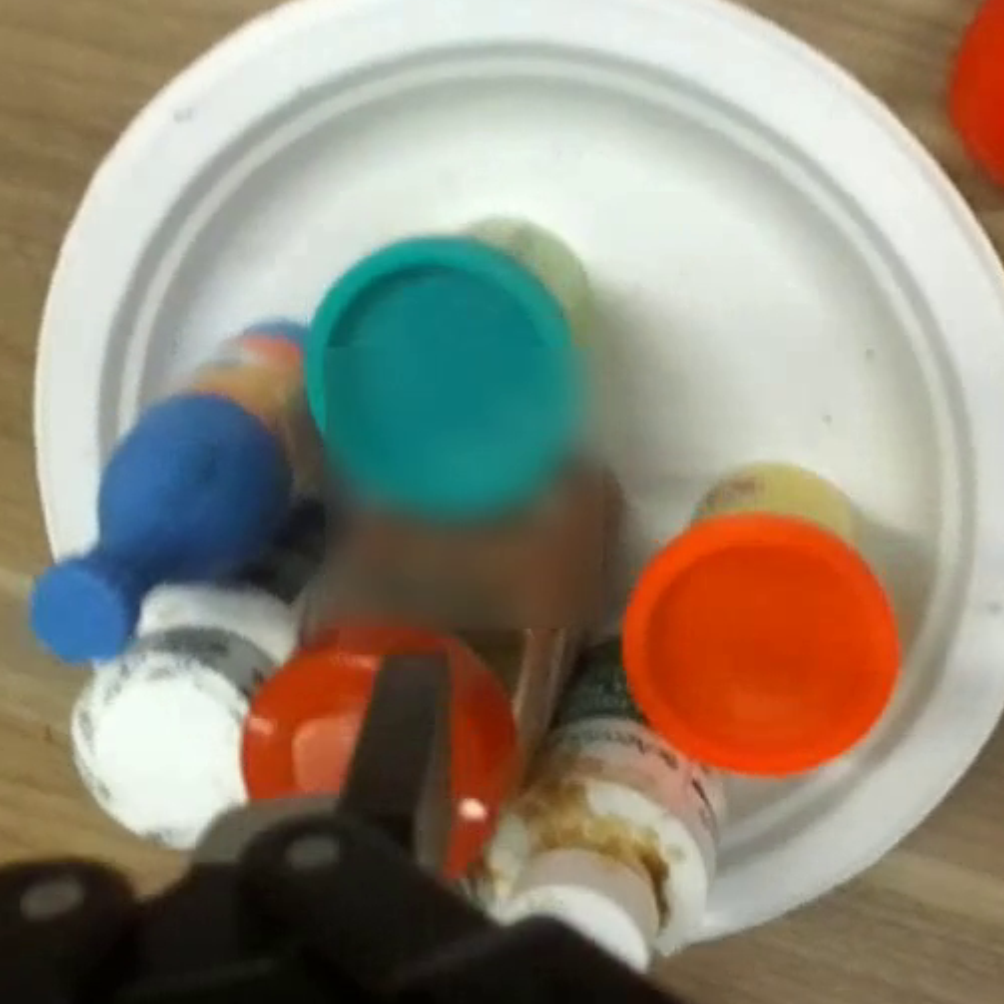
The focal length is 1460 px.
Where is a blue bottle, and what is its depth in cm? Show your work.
Pixel: (212, 462)
Opposite edges: (118, 444), (262, 553)
Apparent span = √((262 − 118)² + (553 − 444)²) = 181 px
Physical span ≈ 3.3 cm
Distance from the camera = focal length × physical span / apparent span = 1460 × 3.3 / 181 = 26.6 cm
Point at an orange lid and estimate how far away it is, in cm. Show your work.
Pixel: (763, 637)
Opposite edges: (627, 610), (894, 677)
Apparent span = √((894 − 627)² + (677 − 610)²) = 275 px
Physical span ≈ 5.0 cm
Distance from the camera = focal length × physical span / apparent span = 1460 × 5.0 / 275 = 26.5 cm
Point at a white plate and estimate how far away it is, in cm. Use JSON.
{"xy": [513, 82], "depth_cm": 28.8}
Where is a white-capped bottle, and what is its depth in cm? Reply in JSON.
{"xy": [168, 697], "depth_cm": 26.4}
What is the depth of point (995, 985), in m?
0.351
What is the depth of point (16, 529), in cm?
36.1
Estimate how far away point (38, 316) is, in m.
0.339
